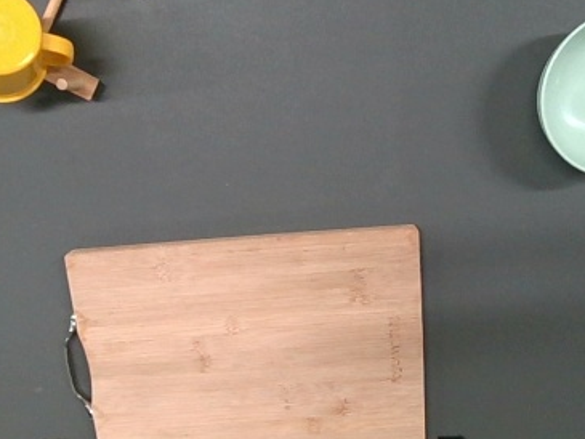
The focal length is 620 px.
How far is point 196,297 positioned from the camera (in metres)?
0.587

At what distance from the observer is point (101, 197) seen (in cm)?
58.2

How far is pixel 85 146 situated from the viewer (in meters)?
0.573

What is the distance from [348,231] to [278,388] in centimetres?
17.1

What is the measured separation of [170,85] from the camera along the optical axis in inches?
22.07

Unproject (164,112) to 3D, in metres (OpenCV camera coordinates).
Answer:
(-0.116, -0.096, 0.565)

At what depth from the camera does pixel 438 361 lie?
1.990 ft

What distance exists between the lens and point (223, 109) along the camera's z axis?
56.4 cm

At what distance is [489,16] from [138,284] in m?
0.398

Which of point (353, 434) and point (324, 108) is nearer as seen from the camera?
point (324, 108)

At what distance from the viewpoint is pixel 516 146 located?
56.4 centimetres

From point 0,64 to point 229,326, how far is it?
0.974 feet

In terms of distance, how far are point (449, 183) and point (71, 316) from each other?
385 millimetres

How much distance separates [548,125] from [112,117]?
0.382m

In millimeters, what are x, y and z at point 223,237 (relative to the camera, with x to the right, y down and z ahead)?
(-65, 18, 586)

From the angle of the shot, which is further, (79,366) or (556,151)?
(79,366)

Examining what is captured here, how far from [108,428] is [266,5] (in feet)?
1.432

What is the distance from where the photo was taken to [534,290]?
1.937 feet

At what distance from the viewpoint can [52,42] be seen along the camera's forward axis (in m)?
0.484

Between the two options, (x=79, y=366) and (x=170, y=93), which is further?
(x=79, y=366)

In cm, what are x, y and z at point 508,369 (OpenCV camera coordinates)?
(21.4, 14.8, 60.7)
